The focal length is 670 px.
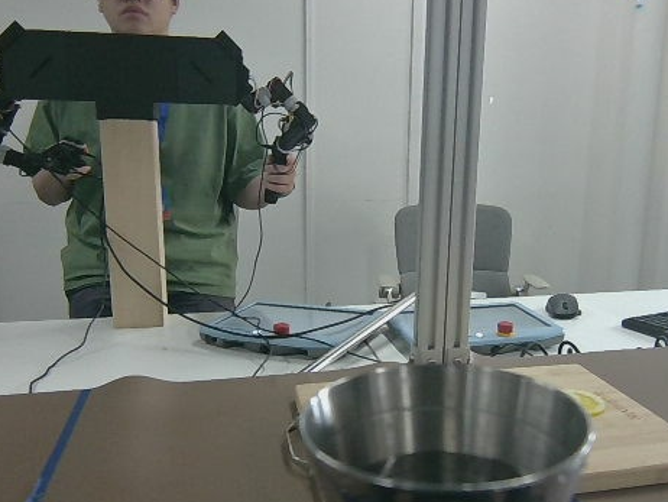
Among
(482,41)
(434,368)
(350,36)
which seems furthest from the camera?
(350,36)

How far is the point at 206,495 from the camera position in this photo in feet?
1.697

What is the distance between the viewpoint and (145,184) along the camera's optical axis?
129.5 centimetres

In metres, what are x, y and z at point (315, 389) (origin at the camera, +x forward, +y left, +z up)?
(0.684, 0.018, -0.142)

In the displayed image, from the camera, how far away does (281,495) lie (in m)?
0.514

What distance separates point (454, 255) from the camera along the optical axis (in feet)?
2.492

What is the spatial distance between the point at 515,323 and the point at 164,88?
0.776 metres

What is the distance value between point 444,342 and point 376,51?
2040 millimetres

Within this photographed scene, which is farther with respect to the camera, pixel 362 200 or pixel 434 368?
pixel 362 200

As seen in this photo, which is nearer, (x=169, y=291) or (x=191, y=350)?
(x=191, y=350)

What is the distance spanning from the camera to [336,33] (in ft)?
8.471

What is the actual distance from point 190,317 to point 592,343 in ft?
2.611

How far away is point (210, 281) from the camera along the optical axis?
1.651 metres

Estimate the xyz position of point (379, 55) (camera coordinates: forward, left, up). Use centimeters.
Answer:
(262.2, -17.7, 75.0)

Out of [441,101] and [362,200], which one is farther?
[362,200]

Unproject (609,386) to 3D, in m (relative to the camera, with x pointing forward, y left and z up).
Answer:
(0.683, -0.289, -0.143)

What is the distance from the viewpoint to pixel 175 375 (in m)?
1.067

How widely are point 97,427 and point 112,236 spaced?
71.0 cm

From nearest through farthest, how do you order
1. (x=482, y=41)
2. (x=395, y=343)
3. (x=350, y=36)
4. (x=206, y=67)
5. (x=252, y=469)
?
(x=252, y=469), (x=482, y=41), (x=395, y=343), (x=206, y=67), (x=350, y=36)

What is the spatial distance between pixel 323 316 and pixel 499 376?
1073 millimetres

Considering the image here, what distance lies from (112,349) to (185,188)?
1.837ft

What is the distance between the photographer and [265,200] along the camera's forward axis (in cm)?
159.0

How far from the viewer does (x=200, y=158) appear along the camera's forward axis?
1.659 metres
